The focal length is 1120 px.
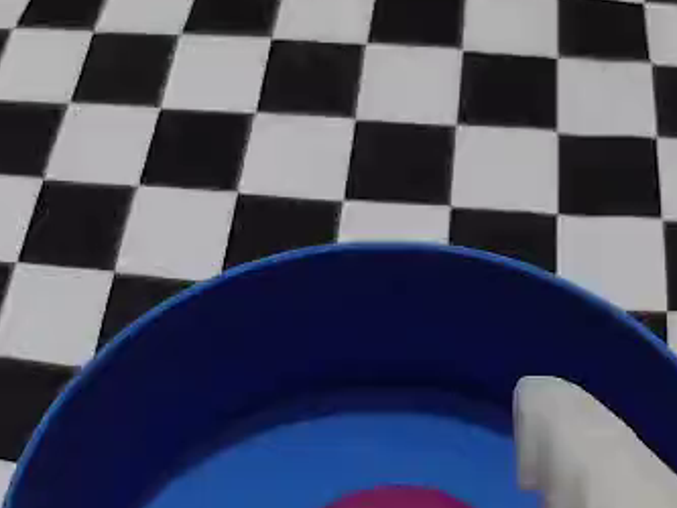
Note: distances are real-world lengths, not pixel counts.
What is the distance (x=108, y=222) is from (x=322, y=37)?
0.204 ft

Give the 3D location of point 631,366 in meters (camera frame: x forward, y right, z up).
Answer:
(0.151, 0.041, -0.016)

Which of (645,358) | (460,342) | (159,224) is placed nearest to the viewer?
(645,358)

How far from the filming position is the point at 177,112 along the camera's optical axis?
0.23 m

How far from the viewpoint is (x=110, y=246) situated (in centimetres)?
20.7

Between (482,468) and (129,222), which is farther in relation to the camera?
(129,222)

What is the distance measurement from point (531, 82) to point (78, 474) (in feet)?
0.41

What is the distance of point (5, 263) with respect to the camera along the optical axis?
0.676ft

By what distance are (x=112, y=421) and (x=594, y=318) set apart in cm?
7.1

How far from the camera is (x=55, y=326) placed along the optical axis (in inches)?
7.79

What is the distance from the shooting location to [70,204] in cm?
21.3

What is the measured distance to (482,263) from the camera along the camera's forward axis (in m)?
0.15

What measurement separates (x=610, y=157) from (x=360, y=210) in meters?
0.05

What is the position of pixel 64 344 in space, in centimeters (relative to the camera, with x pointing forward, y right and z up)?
(19.6, -5.0, -1.6)

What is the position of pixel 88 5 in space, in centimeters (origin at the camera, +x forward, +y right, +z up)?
(24.5, -5.8, 5.6)

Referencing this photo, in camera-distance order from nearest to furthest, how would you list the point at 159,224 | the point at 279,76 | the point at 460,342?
the point at 460,342 < the point at 159,224 < the point at 279,76

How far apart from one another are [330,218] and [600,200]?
0.05 metres

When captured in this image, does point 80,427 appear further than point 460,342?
No

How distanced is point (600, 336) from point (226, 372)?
0.06 metres

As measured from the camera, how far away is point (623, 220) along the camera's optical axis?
206 millimetres

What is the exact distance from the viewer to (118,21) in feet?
0.79

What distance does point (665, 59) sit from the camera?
22.8 cm

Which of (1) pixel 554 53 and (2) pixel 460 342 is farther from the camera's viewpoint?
(1) pixel 554 53
